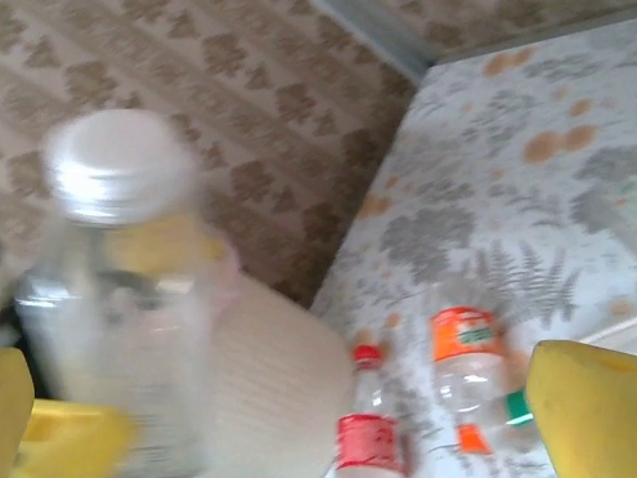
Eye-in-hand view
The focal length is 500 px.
**Question:** Should the gripper move right or left so that it ends up closer to the orange-labelled bottle at (462, 362)?
(a) right (b) left
**Answer:** a

**Question:** How should the gripper move laterally to line up with the red-labelled bottle at (371, 434): to the right or to the left?
(a) right (b) left
**Answer:** a

**Question:** Which way does the orange-labelled bottle at (462, 362) have to go in the picture to reach the red-labelled bottle at (371, 434)? Up or down?
(a) down (b) up
**Answer:** a

